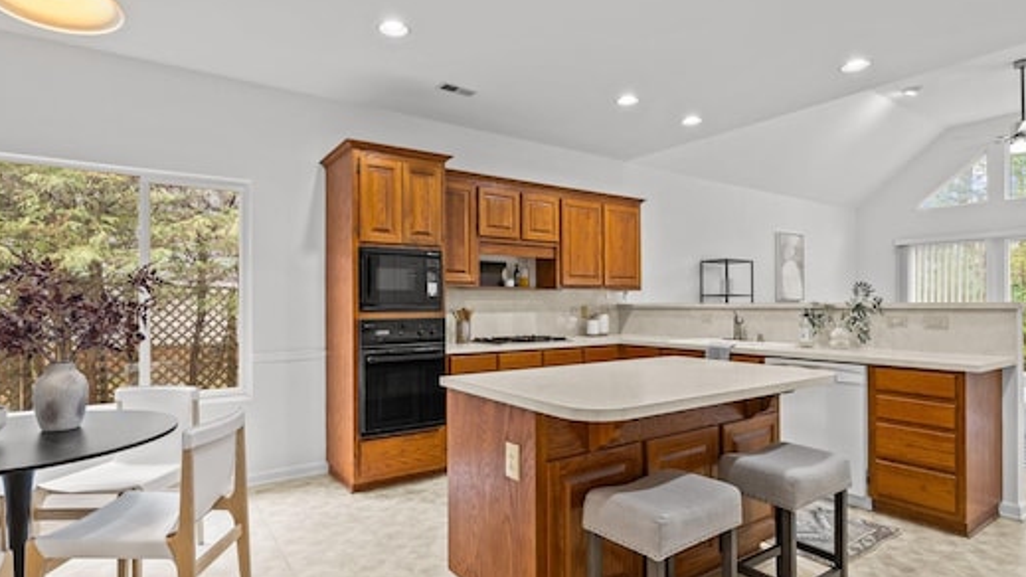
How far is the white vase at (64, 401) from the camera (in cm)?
212.5
